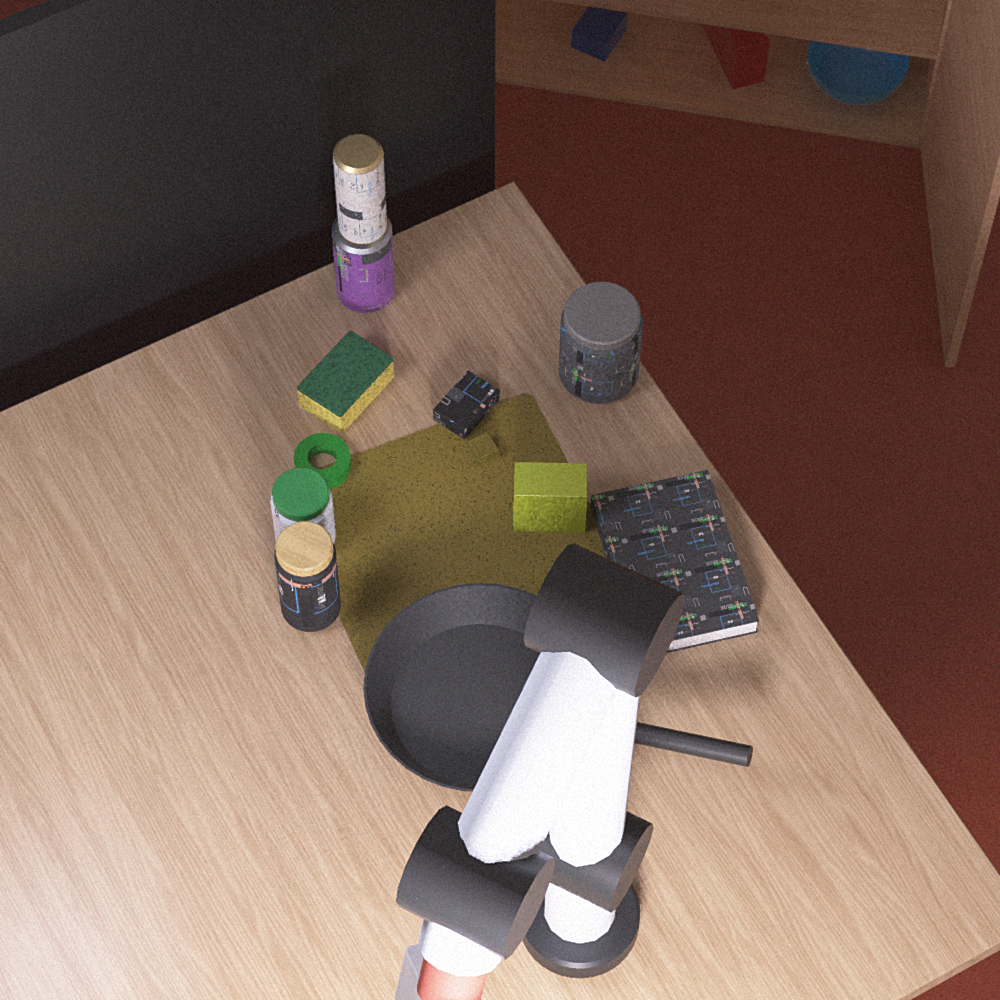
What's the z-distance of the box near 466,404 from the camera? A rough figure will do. 3.1 m
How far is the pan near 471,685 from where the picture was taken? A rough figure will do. 2.9 m
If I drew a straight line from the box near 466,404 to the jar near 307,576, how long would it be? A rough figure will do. 0.3 m
